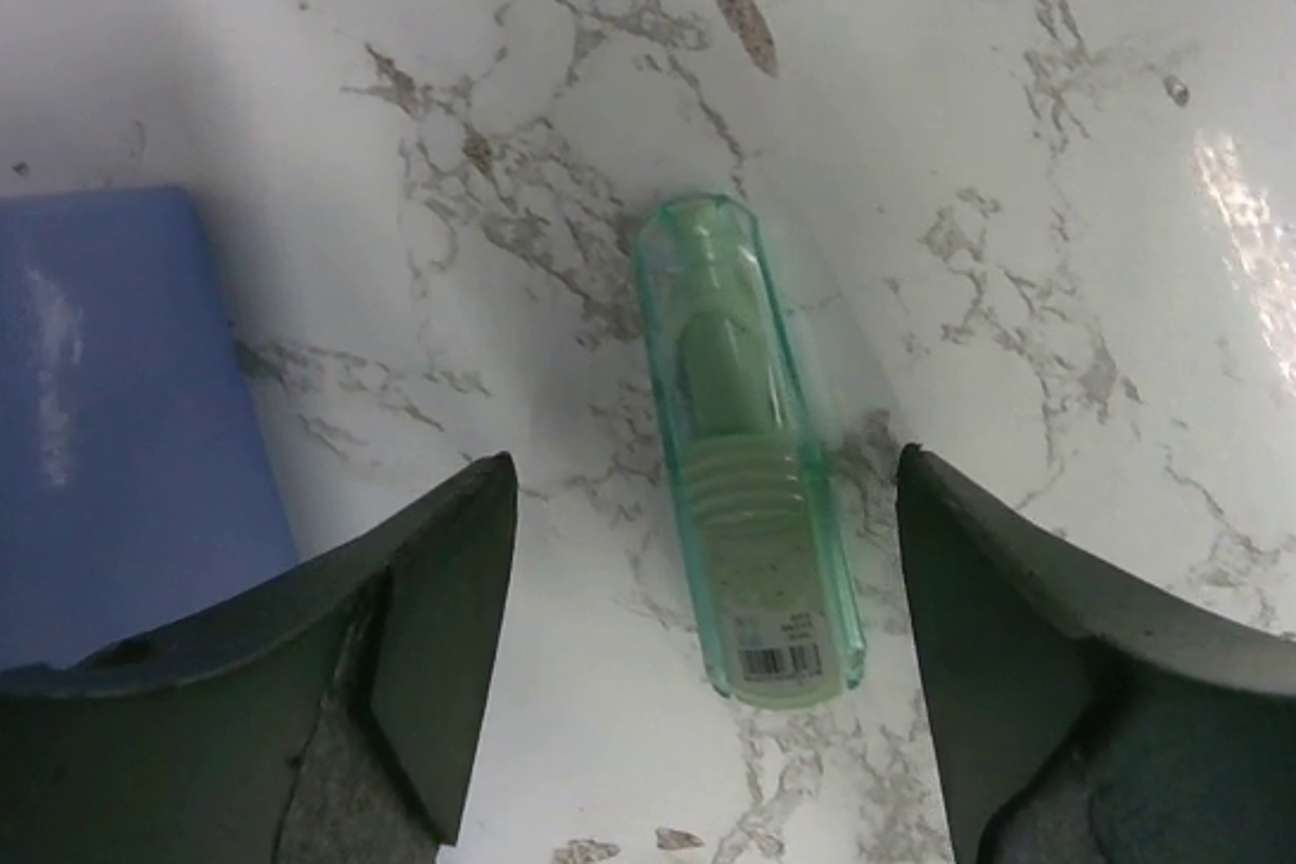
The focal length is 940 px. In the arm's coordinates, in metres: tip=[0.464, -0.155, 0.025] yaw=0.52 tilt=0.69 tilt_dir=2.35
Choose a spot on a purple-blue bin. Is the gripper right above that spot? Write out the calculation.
Purple-blue bin: pixel (112, 509)
Going straight down, the gripper lands at: (703, 475)
Offset right in the image ≈ -0.082 m
Offset up in the image ≈ 0.000 m
Image right, in the arm's axes = (cos(yaw), sin(yaw)) = (cos(0.52), sin(0.52)) = (0.868, 0.497)
Image up, in the arm's axes = (-sin(yaw), cos(yaw)) = (-0.497, 0.868)
Move = offset right * image right + offset up * image up = -0.082 * (0.868, 0.497) + 0.000 * (-0.497, 0.868) = (-0.071, -0.041) m
Target = tip + move = (0.464, -0.155) + (-0.071, -0.041) = (0.393, -0.196) m
Distance to move = sqrt((-0.071)^2 + (-0.041)^2) = 0.082 m
Lined up (within 0.02 m)? 0.082 >= 0.02, so no
